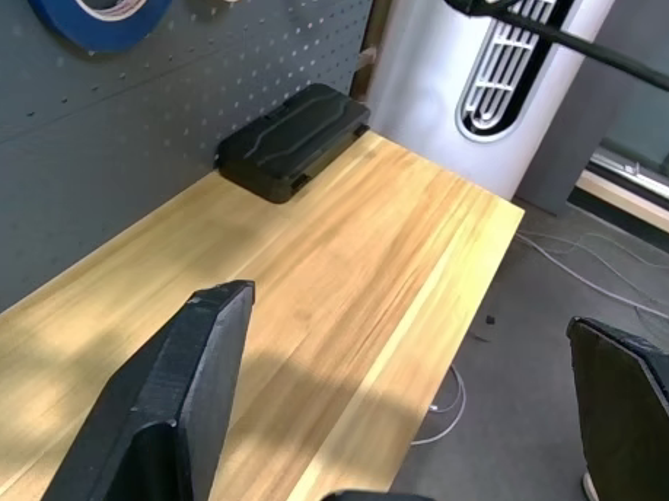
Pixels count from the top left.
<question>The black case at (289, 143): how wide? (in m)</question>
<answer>0.083 m.</answer>
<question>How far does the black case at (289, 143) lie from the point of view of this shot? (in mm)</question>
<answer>568 mm.</answer>
